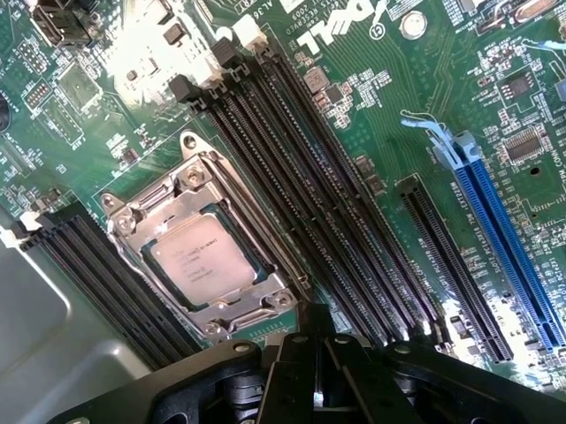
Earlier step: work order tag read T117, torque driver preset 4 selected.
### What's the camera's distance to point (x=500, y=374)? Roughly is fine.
~0.16 m

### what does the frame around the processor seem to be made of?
It seems to be made of silvery metal.

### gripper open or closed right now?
It looks closed, with the black fingers together at the bottom of the view.

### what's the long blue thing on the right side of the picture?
A blue expansion card slot

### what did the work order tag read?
The work order tag read T117.

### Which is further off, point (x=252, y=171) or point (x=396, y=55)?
point (x=252, y=171)

